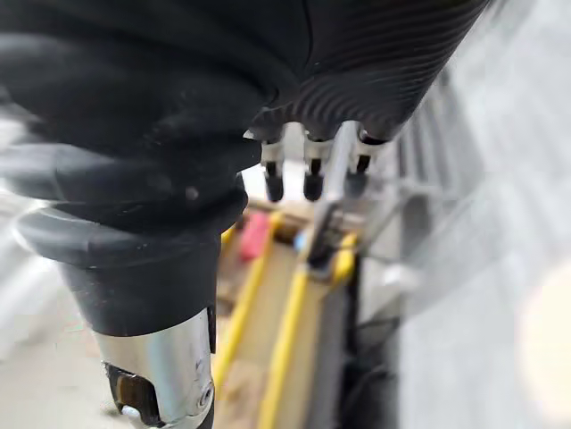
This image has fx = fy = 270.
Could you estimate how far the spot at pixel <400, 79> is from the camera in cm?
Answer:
7.5
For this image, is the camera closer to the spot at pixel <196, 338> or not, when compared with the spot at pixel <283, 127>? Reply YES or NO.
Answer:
YES
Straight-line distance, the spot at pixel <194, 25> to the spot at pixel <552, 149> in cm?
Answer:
119.0
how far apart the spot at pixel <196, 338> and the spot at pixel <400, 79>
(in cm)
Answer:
9.4
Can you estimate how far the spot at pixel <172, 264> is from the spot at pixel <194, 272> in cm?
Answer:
0.8
